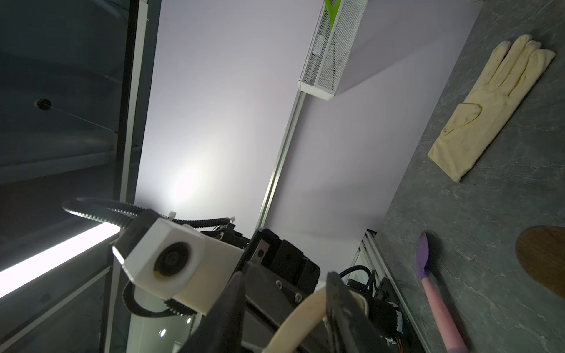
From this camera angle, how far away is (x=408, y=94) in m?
0.60

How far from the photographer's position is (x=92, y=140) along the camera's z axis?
6.431 feet

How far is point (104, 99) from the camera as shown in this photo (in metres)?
1.93

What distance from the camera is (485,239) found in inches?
12.13

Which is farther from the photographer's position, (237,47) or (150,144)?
(150,144)

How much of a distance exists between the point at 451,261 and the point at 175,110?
0.86 m

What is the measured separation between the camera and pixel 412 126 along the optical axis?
0.61 m

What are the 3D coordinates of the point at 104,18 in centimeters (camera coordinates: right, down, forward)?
(-160.9, -127.6, 176.7)

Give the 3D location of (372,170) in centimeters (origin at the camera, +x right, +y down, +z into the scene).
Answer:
(29.3, -0.4, 65.3)

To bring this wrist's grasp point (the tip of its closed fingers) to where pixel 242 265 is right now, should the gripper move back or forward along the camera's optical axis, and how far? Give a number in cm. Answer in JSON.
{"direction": "forward", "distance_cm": 6.9}

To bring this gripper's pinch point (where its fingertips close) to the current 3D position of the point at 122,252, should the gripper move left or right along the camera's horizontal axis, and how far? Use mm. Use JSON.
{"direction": "left", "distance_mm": 94}

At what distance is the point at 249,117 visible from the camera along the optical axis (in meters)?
0.68

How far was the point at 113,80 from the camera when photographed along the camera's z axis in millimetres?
1896

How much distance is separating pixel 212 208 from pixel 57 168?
6.762 ft

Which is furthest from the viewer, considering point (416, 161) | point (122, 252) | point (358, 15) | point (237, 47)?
point (237, 47)

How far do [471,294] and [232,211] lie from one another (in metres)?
0.66

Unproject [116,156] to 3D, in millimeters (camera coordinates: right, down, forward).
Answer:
(-1583, -134, 1865)

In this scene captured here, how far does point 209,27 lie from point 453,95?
28.95 inches

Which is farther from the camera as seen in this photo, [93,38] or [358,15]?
[93,38]

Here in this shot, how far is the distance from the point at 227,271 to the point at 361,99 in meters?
0.62

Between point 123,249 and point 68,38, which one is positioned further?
point 68,38

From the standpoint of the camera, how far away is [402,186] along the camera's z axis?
59.1 centimetres

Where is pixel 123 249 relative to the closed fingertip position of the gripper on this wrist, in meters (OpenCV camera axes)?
(-0.094, -0.009, 0.020)

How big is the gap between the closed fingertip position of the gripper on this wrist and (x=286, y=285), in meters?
0.08

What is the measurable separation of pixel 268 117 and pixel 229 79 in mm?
181

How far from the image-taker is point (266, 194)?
713 mm

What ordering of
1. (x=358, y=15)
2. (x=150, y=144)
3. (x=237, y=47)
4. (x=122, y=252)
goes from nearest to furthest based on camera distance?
(x=122, y=252), (x=358, y=15), (x=237, y=47), (x=150, y=144)
